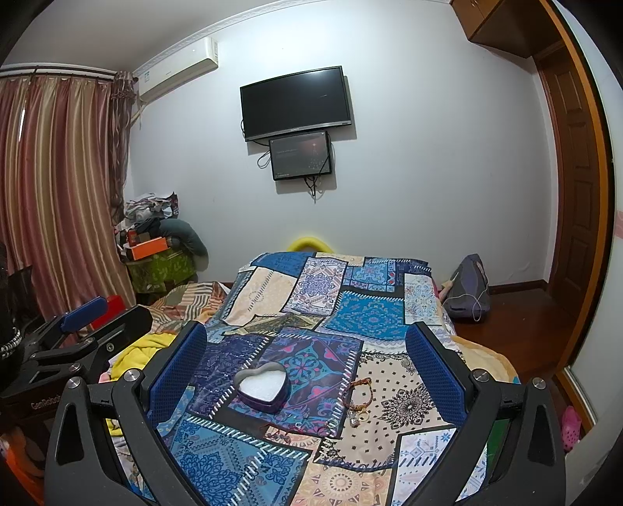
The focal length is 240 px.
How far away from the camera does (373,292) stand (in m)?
0.816

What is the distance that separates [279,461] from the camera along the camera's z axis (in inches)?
9.90

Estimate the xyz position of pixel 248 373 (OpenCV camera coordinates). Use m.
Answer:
(-0.106, 0.221, 0.413)

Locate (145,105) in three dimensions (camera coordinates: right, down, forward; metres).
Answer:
(-1.560, -1.501, 1.629)

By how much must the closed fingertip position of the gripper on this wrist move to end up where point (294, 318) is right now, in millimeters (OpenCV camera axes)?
(-26, 135, 533)

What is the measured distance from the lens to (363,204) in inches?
60.94

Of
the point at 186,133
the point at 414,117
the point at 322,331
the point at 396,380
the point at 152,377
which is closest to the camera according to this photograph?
the point at 152,377

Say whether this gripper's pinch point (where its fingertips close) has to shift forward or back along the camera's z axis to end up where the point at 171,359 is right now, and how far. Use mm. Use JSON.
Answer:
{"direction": "back", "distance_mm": 49}

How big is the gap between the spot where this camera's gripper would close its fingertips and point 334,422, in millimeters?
304

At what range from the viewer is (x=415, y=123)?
4.225 feet

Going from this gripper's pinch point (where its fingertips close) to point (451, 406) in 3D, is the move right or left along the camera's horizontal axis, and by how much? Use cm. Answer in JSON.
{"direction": "right", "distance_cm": 5.4}

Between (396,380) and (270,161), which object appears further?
(270,161)

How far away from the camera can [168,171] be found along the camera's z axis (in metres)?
1.778

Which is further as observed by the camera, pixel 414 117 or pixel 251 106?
pixel 251 106

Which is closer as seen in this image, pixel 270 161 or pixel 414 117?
pixel 414 117

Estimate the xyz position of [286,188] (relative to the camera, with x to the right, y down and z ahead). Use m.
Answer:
(-0.117, -0.478, 1.627)

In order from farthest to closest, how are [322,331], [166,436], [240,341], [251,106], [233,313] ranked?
[251,106] → [233,313] → [322,331] → [240,341] → [166,436]

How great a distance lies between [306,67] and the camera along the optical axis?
1303 millimetres

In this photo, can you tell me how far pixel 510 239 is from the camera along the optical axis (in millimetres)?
1340

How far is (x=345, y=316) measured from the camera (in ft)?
2.379

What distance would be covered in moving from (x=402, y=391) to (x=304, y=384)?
0.183 meters

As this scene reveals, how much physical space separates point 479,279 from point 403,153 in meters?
0.970

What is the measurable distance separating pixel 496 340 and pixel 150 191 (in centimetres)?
296.6

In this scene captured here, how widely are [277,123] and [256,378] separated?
4.953ft

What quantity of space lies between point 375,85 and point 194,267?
2050 mm

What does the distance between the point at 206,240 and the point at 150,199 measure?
0.601 meters

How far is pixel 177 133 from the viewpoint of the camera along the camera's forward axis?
1655mm
